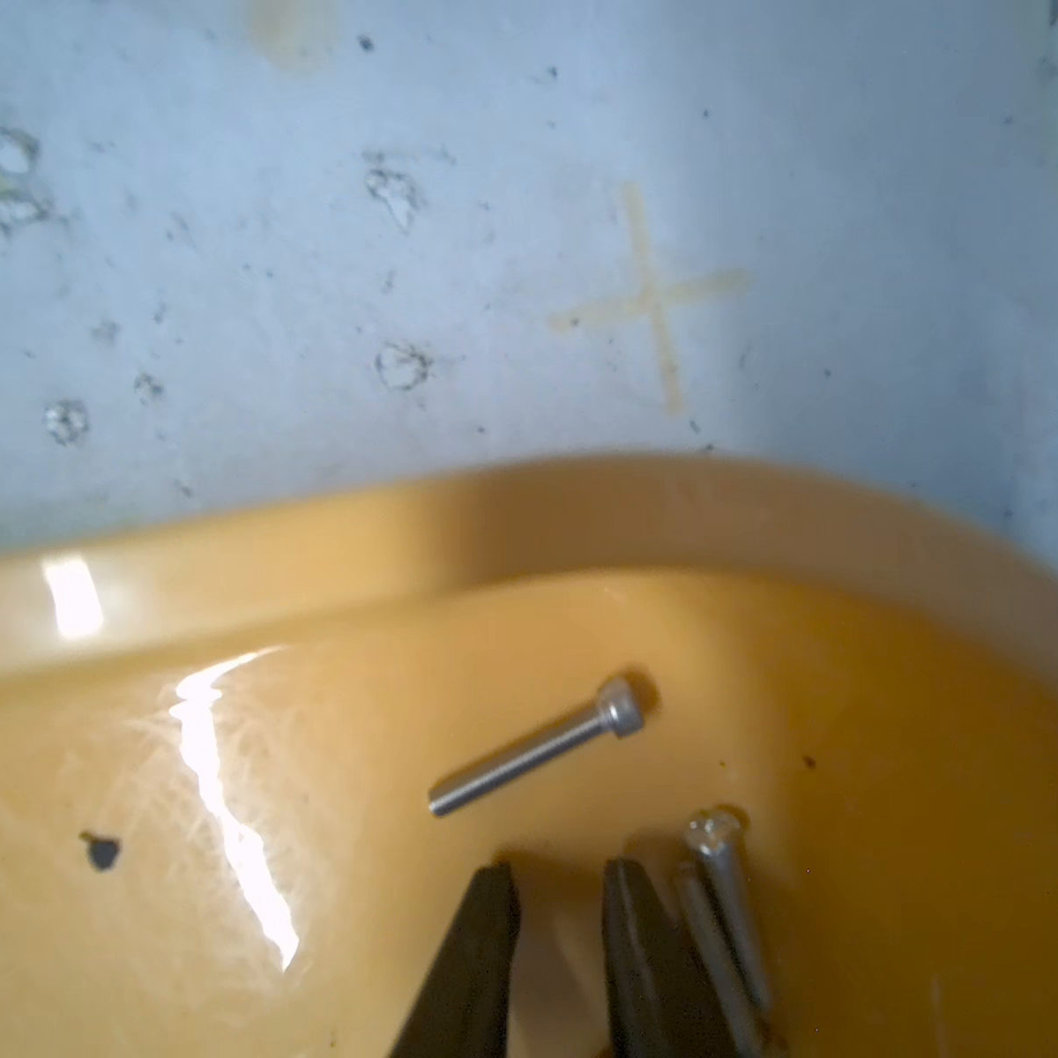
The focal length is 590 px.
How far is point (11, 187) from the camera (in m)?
0.084
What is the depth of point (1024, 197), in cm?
10.1
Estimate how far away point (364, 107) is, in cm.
8.8
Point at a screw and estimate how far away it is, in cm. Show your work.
Pixel: (614, 711)
Edges: (430, 802), (635, 699)
Size in pixels = √((635 − 430)² + (802 − 699)²) = 229 px
Actual size ≈ 3.6 cm
Distance from the camera = focal length × actual size / size in pixels = 590 × 3.6 / 229 = 9.3 cm
